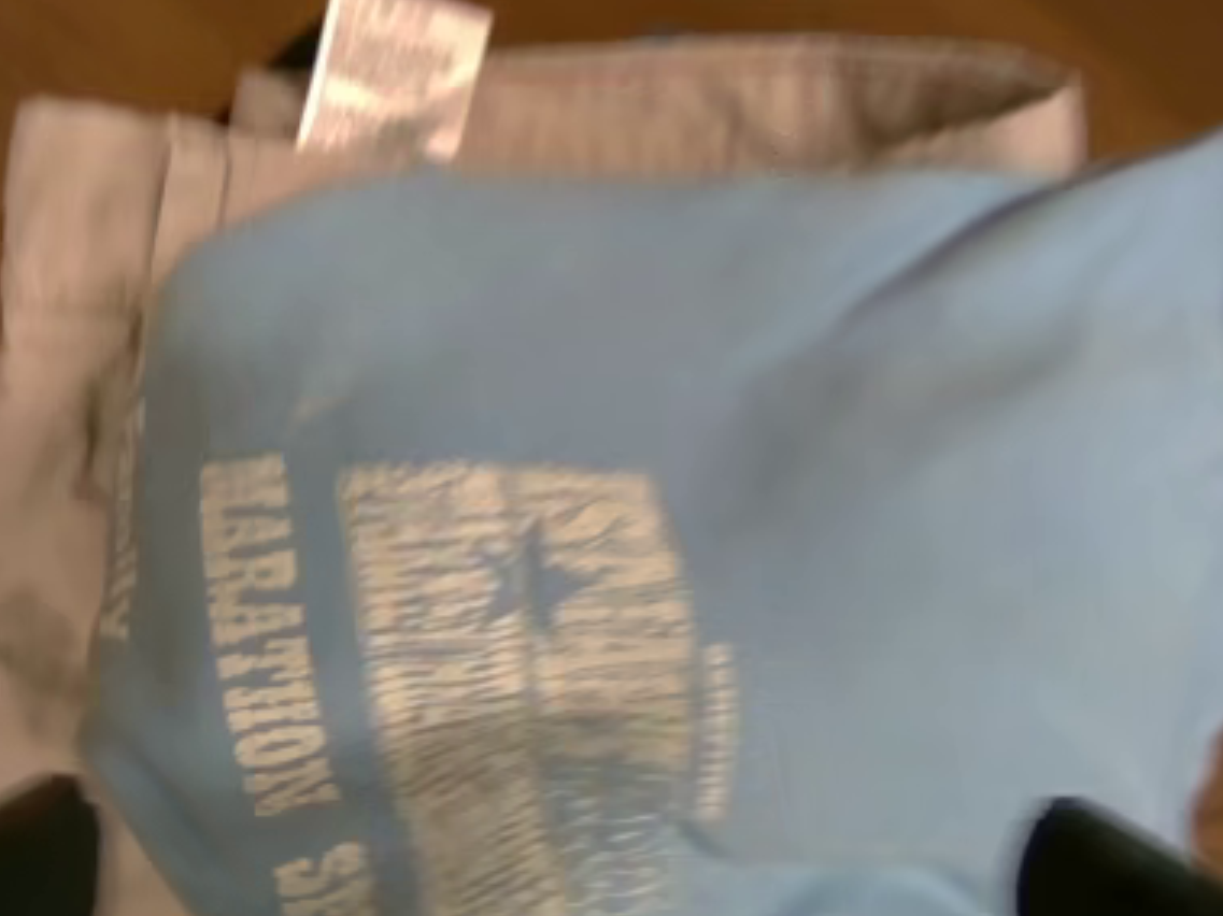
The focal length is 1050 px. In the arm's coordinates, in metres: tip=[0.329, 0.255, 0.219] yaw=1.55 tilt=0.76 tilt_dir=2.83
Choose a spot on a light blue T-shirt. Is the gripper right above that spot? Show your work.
Light blue T-shirt: pixel (940, 456)
Going straight down, the gripper lands at: (354, 775)
Error right in the picture ~ 0.085 m
Error up in the picture ~ 0.058 m
Picture right, in the arm's axes = (cos(yaw), sin(yaw)) = (cos(1.55), sin(1.55)) = (0.021, 1.000)
Picture up, in the arm's axes = (-sin(yaw), cos(yaw)) = (-1.000, 0.021)
Move = error right * picture right + error up * picture up = 0.085 * (0.021, 1.000) + 0.058 * (-1.000, 0.021) = (-0.056, 0.086) m
New position = tip + move = (0.329, 0.255) + (-0.056, 0.086) = (0.273, 0.341) m
Length of the move = sqrt((-0.056)**2 + 0.086**2) = 0.103 m
Lined up (within 0.02 m)? 0.103 >= 0.02, so no
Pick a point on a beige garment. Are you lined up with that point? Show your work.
Beige garment: pixel (130, 182)
Going straight down, the gripper lands at: (354, 775)
Error right in the picture ~ -0.061 m
Error up in the picture ~ 0.118 m
Picture right, in the arm's axes = (cos(yaw), sin(yaw)) = (cos(1.55), sin(1.55)) = (0.021, 1.000)
Picture up, in the arm's axes = (-sin(yaw), cos(yaw)) = (-1.000, 0.021)
Move = error right * picture right + error up * picture up = -0.061 * (0.021, 1.000) + 0.118 * (-1.000, 0.021) = (-0.119, -0.059) m
New position = tip + move = (0.329, 0.255) + (-0.119, -0.059) = (0.210, 0.196) m
Length of the move = sqrt((-0.119)**2 + (-0.059)**2) = 0.133 m
Lined up (within 0.02 m)? 0.133 >= 0.02, so no
